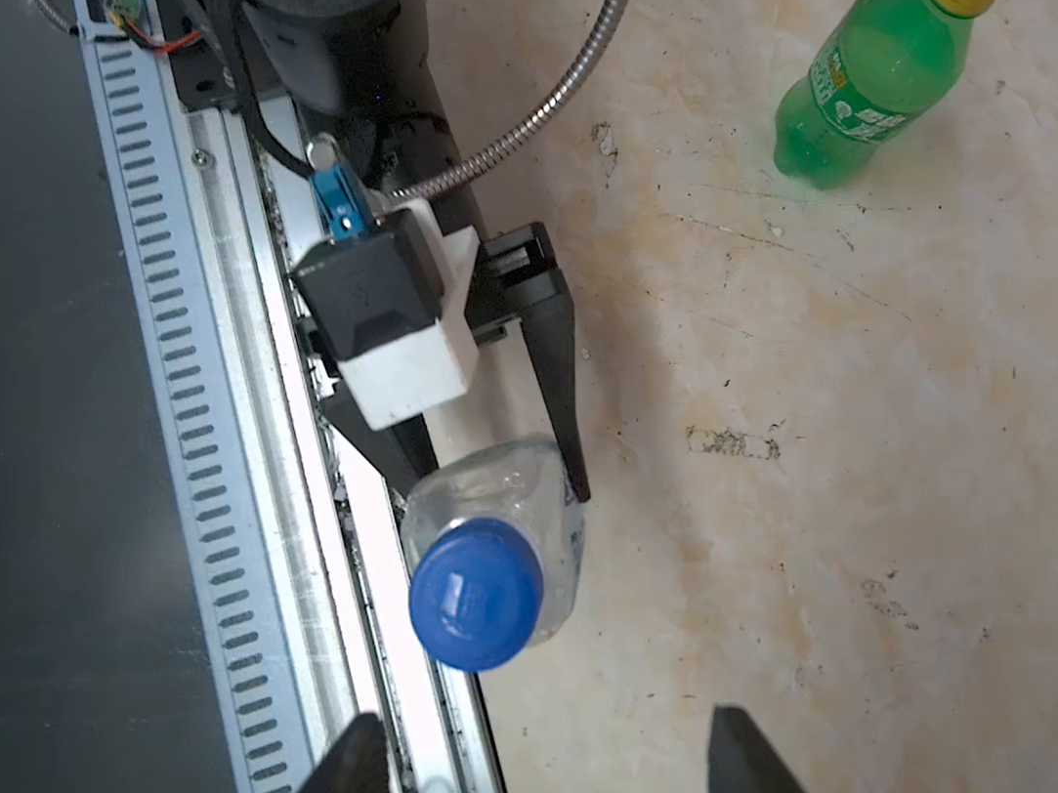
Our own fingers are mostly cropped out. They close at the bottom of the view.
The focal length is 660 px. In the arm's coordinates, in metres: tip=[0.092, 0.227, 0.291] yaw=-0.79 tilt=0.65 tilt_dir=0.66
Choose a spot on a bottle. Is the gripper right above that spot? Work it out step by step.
Bottle: at (892, 59)
Going straight down, the gripper lands at: (506, 579)
Offset right in the image ≈ 0.171 m
Offset up in the image ≈ 0.231 m
Image right, in the arm's axes = (cos(yaw), sin(yaw)) = (cos(-0.79), sin(-0.79)) = (0.704, -0.710)
Image up, in the arm's axes = (-sin(yaw), cos(yaw)) = (0.710, 0.704)
Move = offset right · image right + offset up · image up = 0.171 · (0.704, -0.710) + 0.231 · (0.710, 0.704) = (0.284, 0.041) m
New position = tip + move = (0.092, 0.227) + (0.284, 0.041) = (0.376, 0.268) m
Distance to move = √(0.284² + 0.041²) = 0.287 m
Lined up (within 0.02 m)? 0.287 ≥ 0.02, so no
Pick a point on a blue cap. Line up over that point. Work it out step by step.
Blue cap: at (476, 592)
Going straight down, the gripper lands at: (506, 579)
Offset right in the image ≈ -0.014 m
Offset up in the image ≈ 0.016 m
Image right, in the arm's axes = (cos(yaw), sin(yaw)) = (cos(-0.79), sin(-0.79)) = (0.704, -0.710)
Image up, in the arm's axes = (-sin(yaw), cos(yaw)) = (0.710, 0.704)
Move = offset right · image right + offset up · image up = -0.014 · (0.704, -0.710) + 0.016 · (0.710, 0.704) = (0.002, 0.021) m
New position = tip + move = (0.092, 0.227) + (0.002, 0.021) = (0.094, 0.248) m
Distance to move = √(0.002² + 0.021²) = 0.021 m
Lined up before moving (within 0.02 m)? 0.021 ≥ 0.02, so no
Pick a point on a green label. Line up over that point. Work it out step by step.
Green label: at (860, 119)
Going straight down, the gripper lands at: (506, 579)
Offset right in the image ≈ 0.173 m
Offset up in the image ≈ 0.221 m
Image right, in the arm's axes = (cos(yaw), sin(yaw)) = (cos(-0.79), sin(-0.79)) = (0.704, -0.710)
Image up, in the arm's axes = (-sin(yaw), cos(yaw)) = (0.710, 0.704)
Move = offset right · image right + offset up · image up = 0.173 · (0.704, -0.710) + 0.221 · (0.710, 0.704) = (0.279, 0.033) m
New position = tip + move = (0.092, 0.227) + (0.279, 0.033) = (0.371, 0.260) m
Distance to move = √(0.279² + 0.033²) = 0.281 m
Lined up before moving (within 0.02 m)? 0.281 ≥ 0.02, so no
